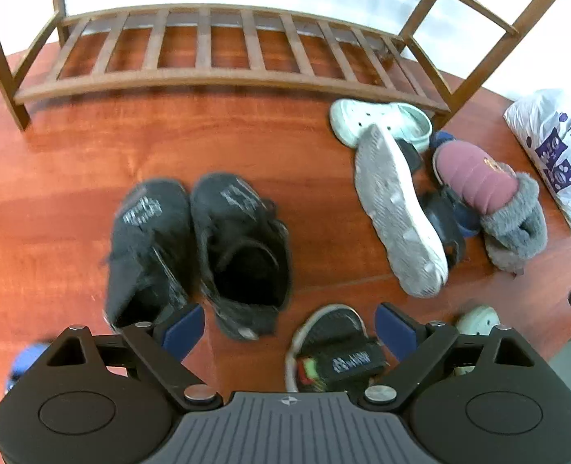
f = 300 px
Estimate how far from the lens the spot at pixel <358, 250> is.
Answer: The spot at pixel <358, 250> sits about 34.3 centimetres away.
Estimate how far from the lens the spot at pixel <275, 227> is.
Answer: The spot at pixel <275, 227> sits about 23.0 centimetres away.
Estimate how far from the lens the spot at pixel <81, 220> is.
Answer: The spot at pixel <81, 220> sits about 27.0 centimetres away.
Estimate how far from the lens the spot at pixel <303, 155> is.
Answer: The spot at pixel <303, 155> sits about 37.9 centimetres away.
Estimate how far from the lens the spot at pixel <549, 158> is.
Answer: The spot at pixel <549, 158> sits about 50.7 centimetres away.
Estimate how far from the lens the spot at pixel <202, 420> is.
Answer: The spot at pixel <202, 420> sits about 5.1 centimetres away.
